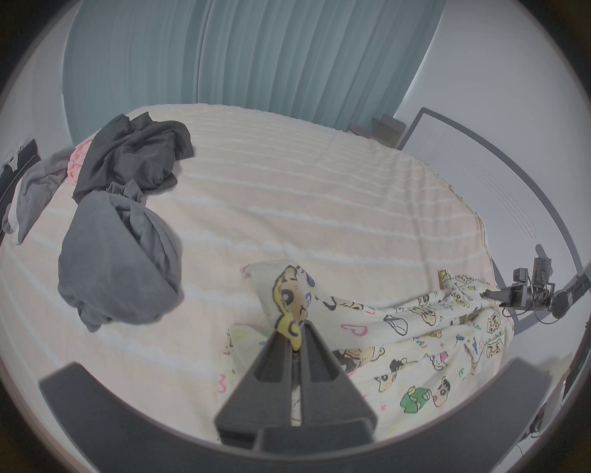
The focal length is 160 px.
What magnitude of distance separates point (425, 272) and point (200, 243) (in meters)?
0.42

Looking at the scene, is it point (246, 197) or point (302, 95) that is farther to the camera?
point (302, 95)

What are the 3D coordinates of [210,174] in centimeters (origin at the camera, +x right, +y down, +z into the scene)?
(-17.6, -12.9, 29.6)

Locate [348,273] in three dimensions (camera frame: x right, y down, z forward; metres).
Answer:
(0.079, 0.055, 0.228)

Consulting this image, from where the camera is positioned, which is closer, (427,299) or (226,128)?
(427,299)

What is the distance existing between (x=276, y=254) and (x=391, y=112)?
173.5cm

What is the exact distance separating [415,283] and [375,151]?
0.76m

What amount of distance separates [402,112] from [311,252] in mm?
1637

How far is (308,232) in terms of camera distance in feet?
0.86

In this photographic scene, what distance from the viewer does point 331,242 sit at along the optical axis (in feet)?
0.85

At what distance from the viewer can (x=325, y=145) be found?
2.001 ft

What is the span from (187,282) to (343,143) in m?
0.86

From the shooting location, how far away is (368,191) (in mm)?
427

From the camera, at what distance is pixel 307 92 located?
0.99m

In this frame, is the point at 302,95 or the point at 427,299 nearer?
the point at 427,299

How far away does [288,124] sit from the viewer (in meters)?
0.71

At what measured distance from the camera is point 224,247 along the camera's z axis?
0.20 metres

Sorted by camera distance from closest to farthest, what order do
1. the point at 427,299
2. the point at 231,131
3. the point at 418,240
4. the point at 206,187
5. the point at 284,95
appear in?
1. the point at 427,299
2. the point at 206,187
3. the point at 418,240
4. the point at 231,131
5. the point at 284,95

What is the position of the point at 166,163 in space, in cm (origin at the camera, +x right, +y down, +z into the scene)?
(-23.1, -13.2, 22.3)

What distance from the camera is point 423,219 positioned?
0.41 m

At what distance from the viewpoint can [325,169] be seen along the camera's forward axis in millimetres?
440

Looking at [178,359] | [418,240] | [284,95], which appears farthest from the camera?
[284,95]

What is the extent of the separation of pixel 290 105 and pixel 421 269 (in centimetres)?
139.8
